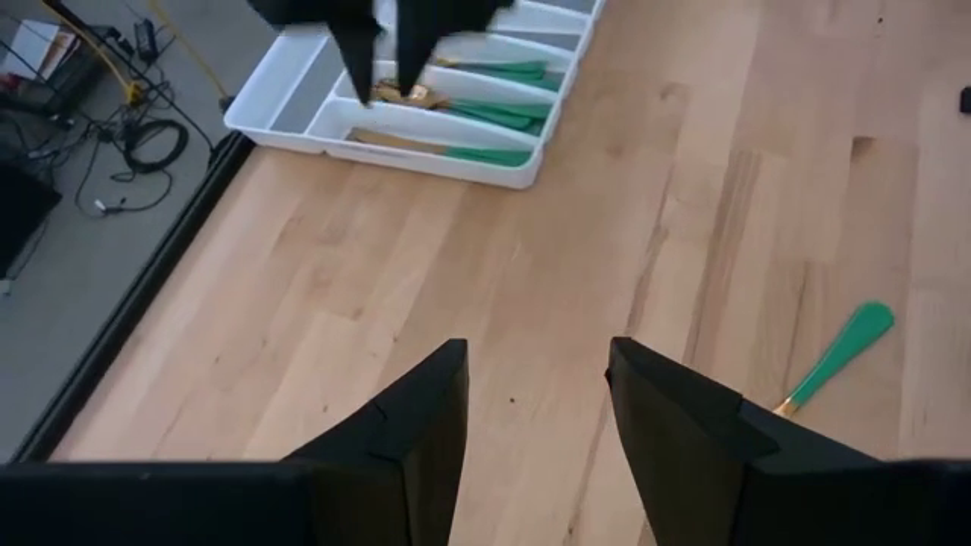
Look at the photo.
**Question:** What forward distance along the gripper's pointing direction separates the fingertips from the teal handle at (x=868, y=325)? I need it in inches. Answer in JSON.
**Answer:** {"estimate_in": 8.9}

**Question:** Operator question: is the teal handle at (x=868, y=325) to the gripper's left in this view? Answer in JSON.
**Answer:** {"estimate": false}

